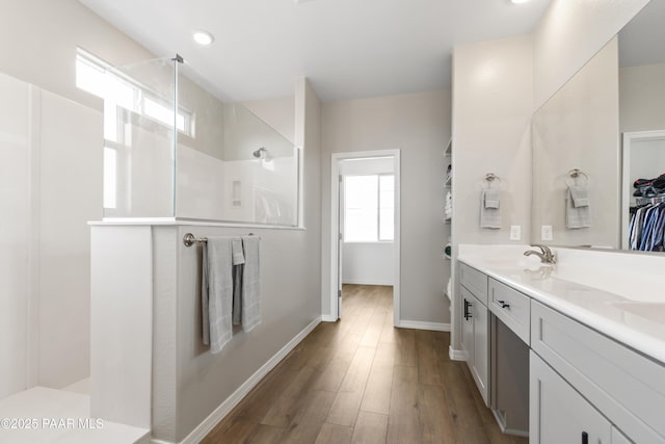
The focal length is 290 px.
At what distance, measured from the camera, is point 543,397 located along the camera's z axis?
1.03m

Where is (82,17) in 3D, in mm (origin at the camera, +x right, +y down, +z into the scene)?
(-1839, -1506, 2131)

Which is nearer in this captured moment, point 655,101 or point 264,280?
point 655,101

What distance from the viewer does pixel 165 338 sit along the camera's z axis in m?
1.37

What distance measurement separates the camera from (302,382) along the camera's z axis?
2.08 meters

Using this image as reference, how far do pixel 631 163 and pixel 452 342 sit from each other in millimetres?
1840

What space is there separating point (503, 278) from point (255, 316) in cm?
146

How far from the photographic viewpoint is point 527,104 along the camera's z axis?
238 centimetres

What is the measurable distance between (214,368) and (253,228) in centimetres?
89

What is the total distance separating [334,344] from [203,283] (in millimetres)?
1691

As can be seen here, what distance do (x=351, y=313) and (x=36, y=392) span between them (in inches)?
117

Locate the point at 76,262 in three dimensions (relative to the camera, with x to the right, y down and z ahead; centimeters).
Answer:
(-178, 28, 201)

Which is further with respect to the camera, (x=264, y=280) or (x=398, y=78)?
(x=398, y=78)

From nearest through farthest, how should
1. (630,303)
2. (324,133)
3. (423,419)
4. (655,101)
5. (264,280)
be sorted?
(630,303)
(655,101)
(423,419)
(264,280)
(324,133)

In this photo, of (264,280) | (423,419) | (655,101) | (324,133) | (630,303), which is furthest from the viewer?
(324,133)

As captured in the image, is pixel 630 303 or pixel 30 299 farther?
pixel 30 299

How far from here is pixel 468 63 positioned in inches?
98.7

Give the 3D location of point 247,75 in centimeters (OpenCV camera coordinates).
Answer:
(-91, -158, 312)

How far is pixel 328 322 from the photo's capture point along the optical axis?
138 inches

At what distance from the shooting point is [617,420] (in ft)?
2.13

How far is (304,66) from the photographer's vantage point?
9.51 ft

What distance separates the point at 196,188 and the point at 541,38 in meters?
2.75

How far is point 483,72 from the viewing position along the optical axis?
8.11 feet
